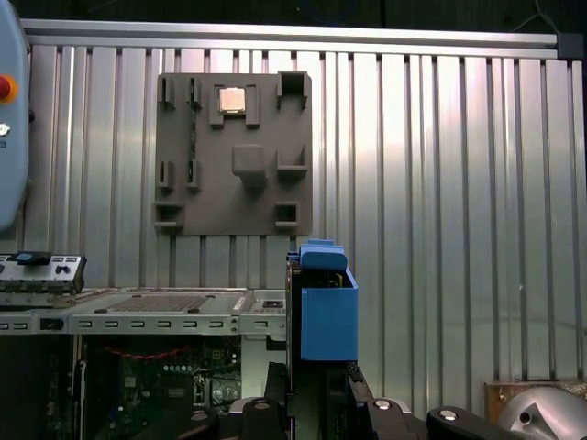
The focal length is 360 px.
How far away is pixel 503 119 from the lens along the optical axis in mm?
508

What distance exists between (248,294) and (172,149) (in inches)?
8.45

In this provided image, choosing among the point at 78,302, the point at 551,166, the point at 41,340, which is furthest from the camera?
the point at 551,166

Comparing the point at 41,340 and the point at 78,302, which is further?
the point at 41,340

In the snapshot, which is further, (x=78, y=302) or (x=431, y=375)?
(x=431, y=375)

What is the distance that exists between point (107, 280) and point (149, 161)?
0.541 ft

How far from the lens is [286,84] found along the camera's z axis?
0.47 meters

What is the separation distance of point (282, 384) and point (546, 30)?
1807 millimetres

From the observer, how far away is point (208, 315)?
30.7 centimetres

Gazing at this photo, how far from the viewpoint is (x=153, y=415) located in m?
0.45

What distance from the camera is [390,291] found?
48.6 centimetres

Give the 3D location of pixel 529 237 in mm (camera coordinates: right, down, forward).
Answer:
(327, 19, 498)

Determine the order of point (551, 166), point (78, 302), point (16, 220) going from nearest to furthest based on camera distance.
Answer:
point (78, 302) < point (16, 220) < point (551, 166)

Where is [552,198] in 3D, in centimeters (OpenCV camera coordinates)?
(36.3, -3.6, 50.3)

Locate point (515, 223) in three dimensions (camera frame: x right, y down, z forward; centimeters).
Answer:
(30.8, -0.1, 49.8)

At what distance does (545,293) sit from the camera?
1.622 feet

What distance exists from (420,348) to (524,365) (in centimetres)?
14.7

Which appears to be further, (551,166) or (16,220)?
(551,166)

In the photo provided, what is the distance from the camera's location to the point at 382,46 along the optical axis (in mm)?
507

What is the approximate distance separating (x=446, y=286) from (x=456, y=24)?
4.303 feet

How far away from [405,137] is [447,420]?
451 millimetres

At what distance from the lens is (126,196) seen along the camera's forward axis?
1.570 feet

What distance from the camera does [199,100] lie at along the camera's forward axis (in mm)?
467
